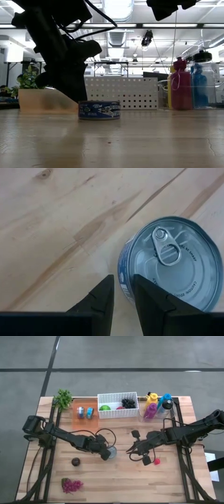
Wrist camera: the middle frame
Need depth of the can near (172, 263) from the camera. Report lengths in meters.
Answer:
0.119 m
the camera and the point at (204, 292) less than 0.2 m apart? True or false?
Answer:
true
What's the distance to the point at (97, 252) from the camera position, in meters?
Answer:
0.139 m
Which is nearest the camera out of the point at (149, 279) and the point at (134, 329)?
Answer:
the point at (149, 279)
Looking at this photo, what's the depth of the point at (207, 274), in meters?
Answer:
0.125 m
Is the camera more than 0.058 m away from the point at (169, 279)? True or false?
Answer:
true
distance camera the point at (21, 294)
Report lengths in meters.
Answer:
0.120 m
